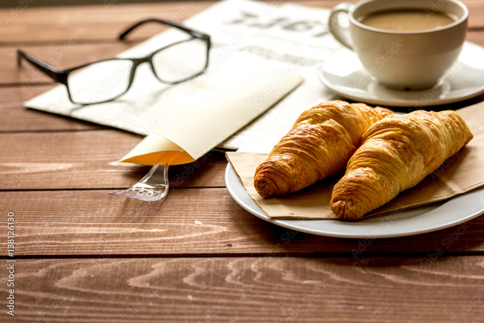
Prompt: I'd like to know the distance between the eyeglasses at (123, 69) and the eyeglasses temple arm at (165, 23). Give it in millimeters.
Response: 75

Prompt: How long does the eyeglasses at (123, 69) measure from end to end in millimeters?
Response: 163

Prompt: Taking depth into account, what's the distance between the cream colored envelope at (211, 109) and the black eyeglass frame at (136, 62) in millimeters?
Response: 104

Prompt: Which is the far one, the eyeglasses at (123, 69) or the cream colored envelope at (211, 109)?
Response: eyeglasses

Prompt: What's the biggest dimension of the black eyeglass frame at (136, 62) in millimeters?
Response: 156

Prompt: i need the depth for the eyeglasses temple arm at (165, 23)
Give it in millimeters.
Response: 642

